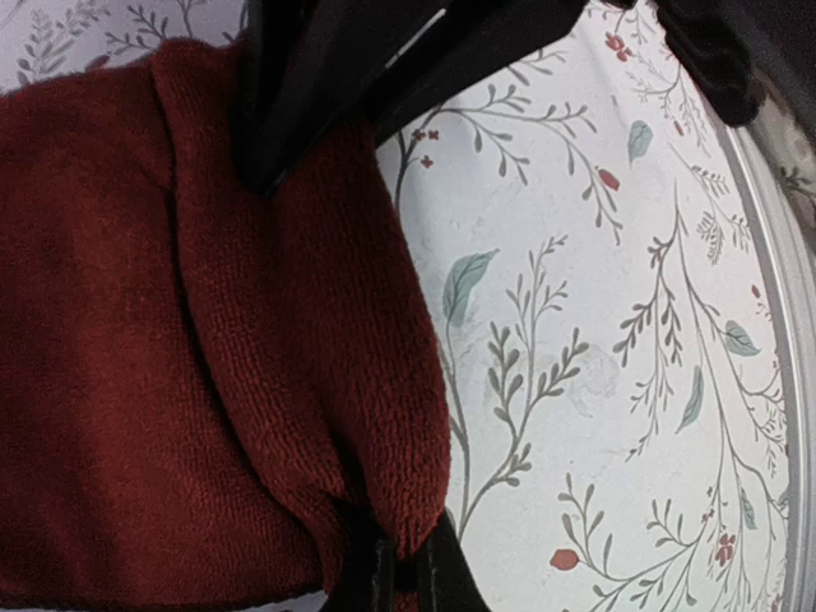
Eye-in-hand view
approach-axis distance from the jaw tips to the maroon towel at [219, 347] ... 0.9 cm
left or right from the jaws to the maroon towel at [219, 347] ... left
